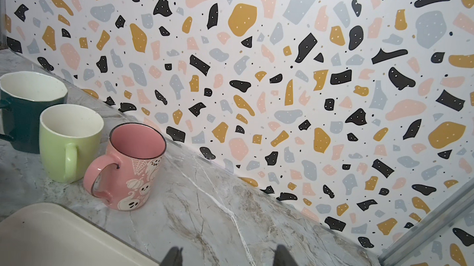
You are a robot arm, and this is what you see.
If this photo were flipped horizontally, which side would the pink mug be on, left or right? Right.
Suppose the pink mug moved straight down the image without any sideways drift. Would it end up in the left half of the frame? Yes.
